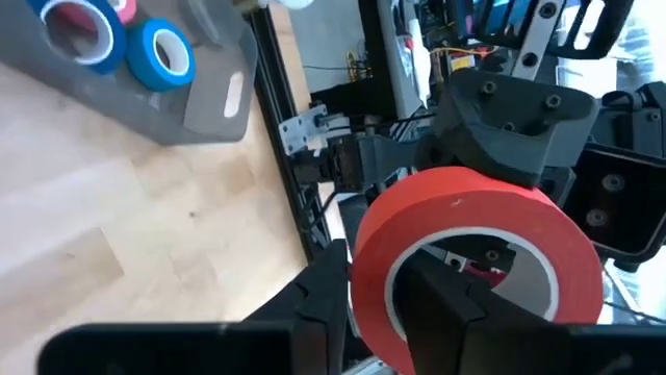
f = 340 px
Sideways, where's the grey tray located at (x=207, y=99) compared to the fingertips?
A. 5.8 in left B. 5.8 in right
A
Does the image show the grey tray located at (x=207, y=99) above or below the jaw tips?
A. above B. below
A
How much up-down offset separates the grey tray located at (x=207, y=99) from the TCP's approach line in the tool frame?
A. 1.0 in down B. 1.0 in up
B
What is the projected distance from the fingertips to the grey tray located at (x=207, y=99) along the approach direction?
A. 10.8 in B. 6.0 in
A
